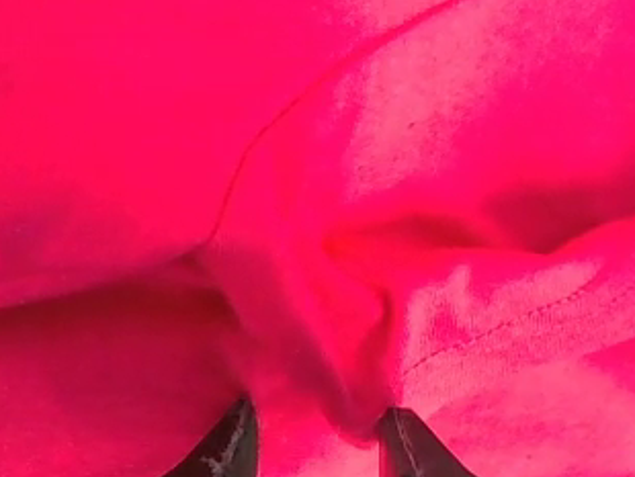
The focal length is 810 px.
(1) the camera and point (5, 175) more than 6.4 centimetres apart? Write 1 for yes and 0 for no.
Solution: 1
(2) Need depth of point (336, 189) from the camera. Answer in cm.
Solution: Roughly 13.1 centimetres.
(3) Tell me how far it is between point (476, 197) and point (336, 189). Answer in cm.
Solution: Approximately 3.2 centimetres.
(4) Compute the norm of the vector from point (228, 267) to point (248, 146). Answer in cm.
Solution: About 1.9 centimetres, straight-line.
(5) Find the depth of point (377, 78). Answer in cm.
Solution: Estimated at 12.8 centimetres.
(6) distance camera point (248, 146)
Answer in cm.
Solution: Looks like 12.2 centimetres.
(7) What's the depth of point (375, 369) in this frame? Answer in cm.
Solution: The camera is 13.7 centimetres from point (375, 369).
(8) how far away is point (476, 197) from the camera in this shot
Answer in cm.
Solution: Its depth is about 15.0 centimetres.
